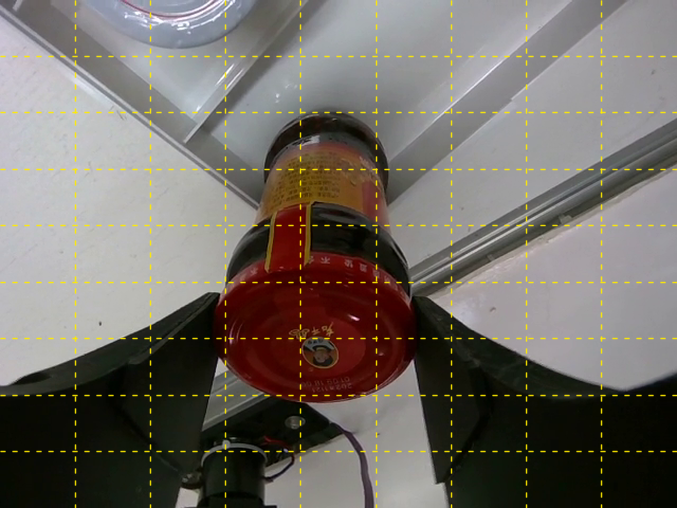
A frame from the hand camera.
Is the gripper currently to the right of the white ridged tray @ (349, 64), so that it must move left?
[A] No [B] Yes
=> A
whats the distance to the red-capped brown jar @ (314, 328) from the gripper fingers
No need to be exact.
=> 3 cm
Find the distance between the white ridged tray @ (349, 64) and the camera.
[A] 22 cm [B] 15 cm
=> A
